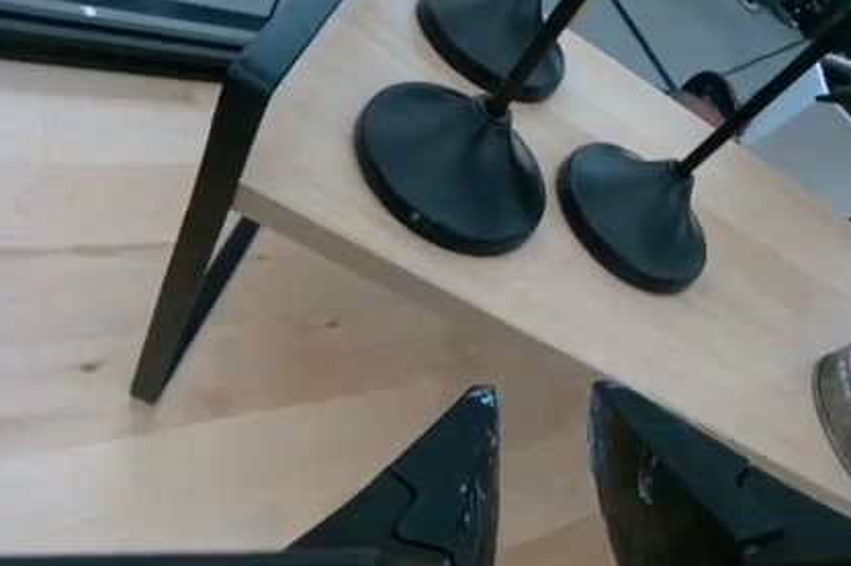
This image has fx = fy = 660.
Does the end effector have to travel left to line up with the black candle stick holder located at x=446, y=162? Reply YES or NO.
YES
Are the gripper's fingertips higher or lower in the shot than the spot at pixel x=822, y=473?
Higher
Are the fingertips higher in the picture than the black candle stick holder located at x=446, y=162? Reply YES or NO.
NO
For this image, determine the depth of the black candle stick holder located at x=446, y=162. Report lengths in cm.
About 20 cm
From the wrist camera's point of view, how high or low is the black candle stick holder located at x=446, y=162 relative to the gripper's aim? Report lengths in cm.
Up: 2 cm
